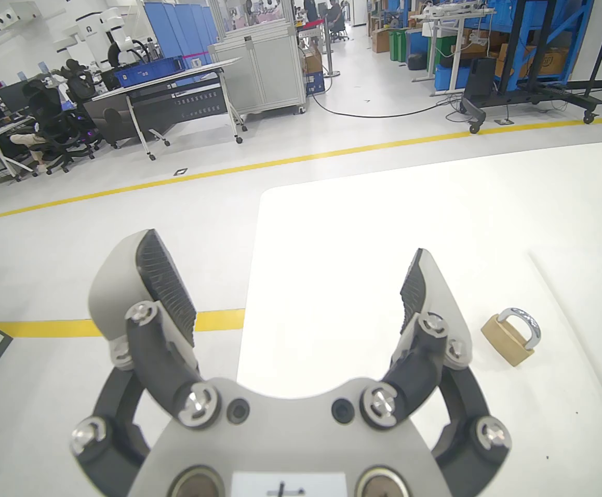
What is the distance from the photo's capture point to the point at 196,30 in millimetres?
5668

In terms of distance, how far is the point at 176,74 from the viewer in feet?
7.993

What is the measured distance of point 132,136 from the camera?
337.7 centimetres

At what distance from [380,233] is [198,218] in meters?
1.733

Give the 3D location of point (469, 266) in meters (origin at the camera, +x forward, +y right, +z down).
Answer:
(0.327, 0.224, 0.025)

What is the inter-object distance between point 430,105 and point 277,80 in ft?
5.845

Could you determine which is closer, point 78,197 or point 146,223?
point 146,223

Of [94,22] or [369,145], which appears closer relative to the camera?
[369,145]

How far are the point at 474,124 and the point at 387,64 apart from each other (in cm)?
304.0

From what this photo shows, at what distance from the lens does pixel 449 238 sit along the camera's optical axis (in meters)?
0.365

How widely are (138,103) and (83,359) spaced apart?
9.388ft

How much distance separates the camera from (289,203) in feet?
1.576

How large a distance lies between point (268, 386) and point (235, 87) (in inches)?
138.01

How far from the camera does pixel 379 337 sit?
0.286m

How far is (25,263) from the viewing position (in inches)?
73.00

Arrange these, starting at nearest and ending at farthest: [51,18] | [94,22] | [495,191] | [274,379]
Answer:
[274,379] < [495,191] < [94,22] < [51,18]

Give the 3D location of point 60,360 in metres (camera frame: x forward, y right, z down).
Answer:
(1.197, -1.247, 0.580)

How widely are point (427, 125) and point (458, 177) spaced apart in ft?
7.352

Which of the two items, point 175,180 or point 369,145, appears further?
point 175,180

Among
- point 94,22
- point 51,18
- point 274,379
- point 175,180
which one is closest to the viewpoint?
point 274,379

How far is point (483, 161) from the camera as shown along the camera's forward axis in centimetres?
48.6

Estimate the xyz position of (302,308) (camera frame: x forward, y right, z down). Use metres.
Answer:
(0.325, 0.001, 0.077)

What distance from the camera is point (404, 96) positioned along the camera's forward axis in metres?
2.848
